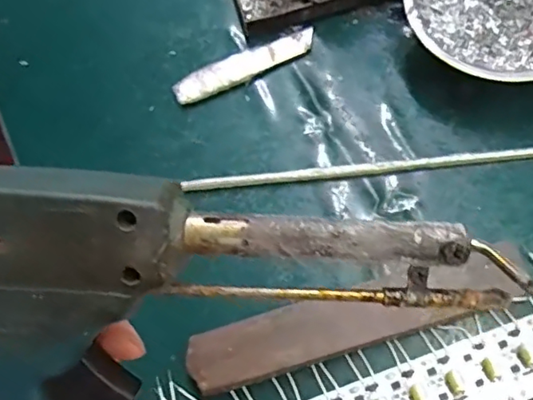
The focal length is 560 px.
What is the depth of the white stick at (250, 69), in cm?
39.0
